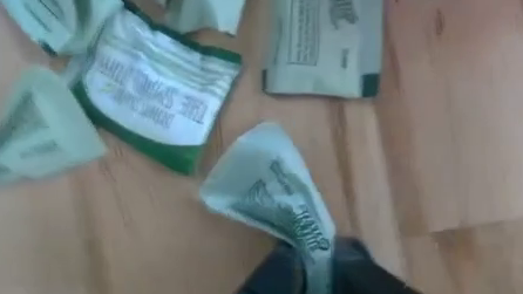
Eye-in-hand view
With respect to the fingers, the doubled packet at (155, 80) is located on the left.
The pale sachet at (323, 62) has a depth from the camera of 10.2 centimeters.
The lateral shift required before the jaws line up with the pale sachet at (323, 62) is 0.1 centimeters right.
According to the wrist camera, the doubled packet at (155, 80) sits relative to the claw's center line at 4.7 centimeters up.
